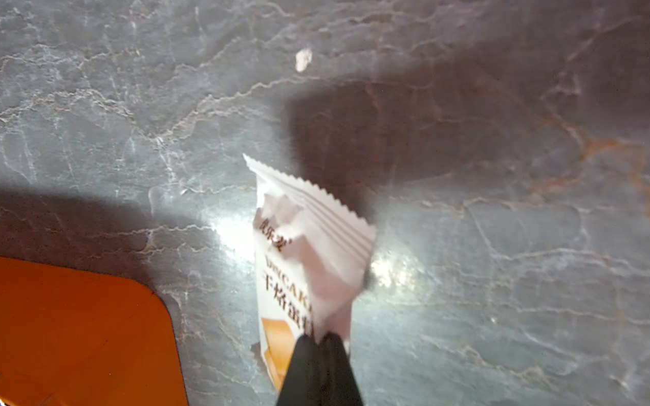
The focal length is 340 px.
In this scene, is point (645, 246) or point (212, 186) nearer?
point (645, 246)

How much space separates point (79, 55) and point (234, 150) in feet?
0.249

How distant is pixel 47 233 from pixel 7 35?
93 mm

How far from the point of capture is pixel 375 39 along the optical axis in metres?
0.107

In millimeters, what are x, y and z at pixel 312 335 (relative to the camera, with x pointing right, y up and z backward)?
(-3, -33, -97)

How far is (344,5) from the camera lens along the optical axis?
0.345 feet

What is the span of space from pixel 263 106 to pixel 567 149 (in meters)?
0.100

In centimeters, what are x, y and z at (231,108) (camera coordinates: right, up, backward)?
(-3.6, 3.4, -12.8)

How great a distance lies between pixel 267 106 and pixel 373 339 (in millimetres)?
99

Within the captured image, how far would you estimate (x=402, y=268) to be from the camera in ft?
0.440

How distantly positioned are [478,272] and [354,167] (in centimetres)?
5.6

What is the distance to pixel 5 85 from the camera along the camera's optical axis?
0.150 meters

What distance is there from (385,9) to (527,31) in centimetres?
4.2

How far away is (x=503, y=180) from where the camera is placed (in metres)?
0.113

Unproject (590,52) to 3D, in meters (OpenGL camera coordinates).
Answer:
(0.075, 0.040, -0.096)

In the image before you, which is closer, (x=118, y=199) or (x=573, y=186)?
(x=573, y=186)

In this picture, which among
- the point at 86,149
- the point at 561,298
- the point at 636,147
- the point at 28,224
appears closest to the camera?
the point at 636,147

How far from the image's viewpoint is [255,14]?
0.369 feet

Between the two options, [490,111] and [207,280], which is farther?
[207,280]

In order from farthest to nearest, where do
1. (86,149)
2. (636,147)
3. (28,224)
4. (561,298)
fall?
(28,224)
(86,149)
(561,298)
(636,147)

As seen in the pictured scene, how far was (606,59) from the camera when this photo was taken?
0.095m

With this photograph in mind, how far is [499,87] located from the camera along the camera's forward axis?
10.4cm

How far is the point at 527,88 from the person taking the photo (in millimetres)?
102
